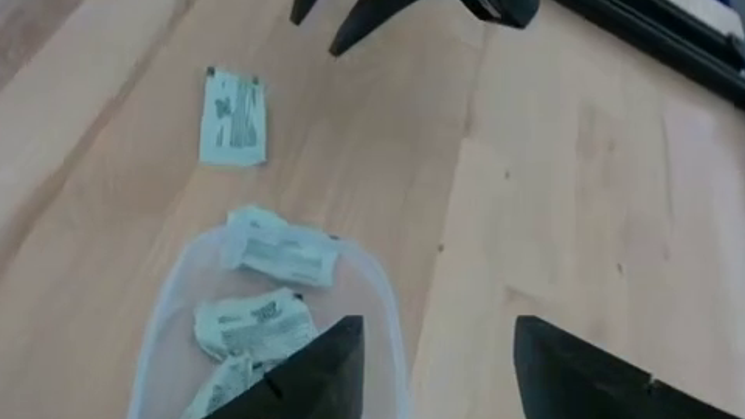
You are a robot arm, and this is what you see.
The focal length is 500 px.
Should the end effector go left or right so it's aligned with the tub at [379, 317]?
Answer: The tub at [379, 317]? left.
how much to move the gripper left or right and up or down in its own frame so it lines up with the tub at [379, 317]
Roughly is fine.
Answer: Shift 2 centimetres left and 7 centimetres down.
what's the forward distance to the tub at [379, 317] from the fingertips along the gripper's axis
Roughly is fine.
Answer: The tub at [379, 317] is 14 centimetres ahead.
